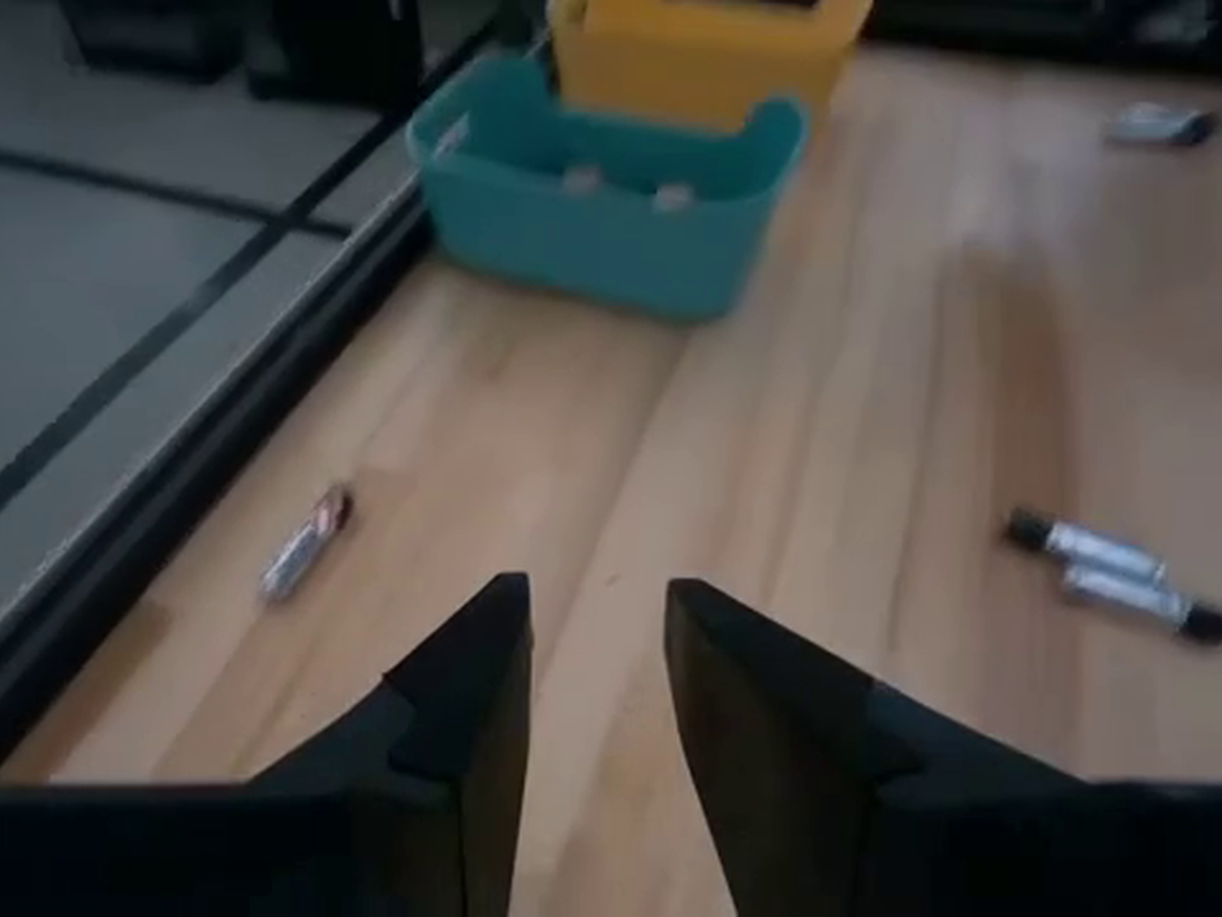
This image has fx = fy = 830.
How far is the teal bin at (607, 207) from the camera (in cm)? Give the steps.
Physical span ≈ 14.0 cm
Opposite edges: (413, 160), (771, 216)
Span in pixels = √((771 − 413)² + (216 − 160)²) = 362 px
Distance from the camera = focal length × physical span / span in pixels = 830 × 14.0 / 362 = 32.1 cm
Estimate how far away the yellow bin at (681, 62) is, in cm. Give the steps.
Physical span ≈ 14.0 cm
Opposite edges: (558, 66), (843, 66)
Span in pixels = 843 − 558 = 285 px
Distance from the camera = focal length × physical span / span in pixels = 830 × 14.0 / 285 = 40.8 cm
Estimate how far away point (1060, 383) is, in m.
0.31
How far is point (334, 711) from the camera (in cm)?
23.8
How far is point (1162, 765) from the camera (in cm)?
21.7
